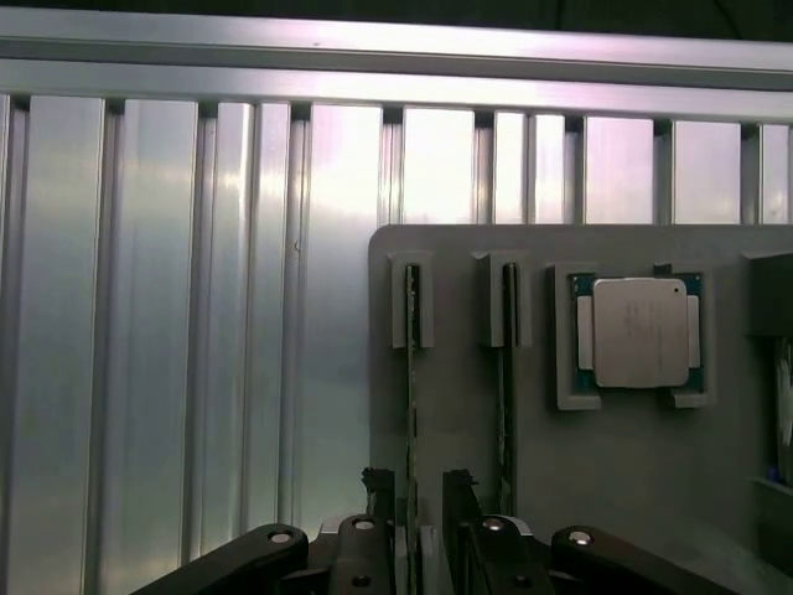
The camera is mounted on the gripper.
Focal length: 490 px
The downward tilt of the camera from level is 87 degrees.
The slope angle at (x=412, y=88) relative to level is 0 degrees.
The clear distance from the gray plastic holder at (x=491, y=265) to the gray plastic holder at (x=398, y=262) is 0.7 in.
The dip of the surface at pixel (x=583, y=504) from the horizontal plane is 1 degree.
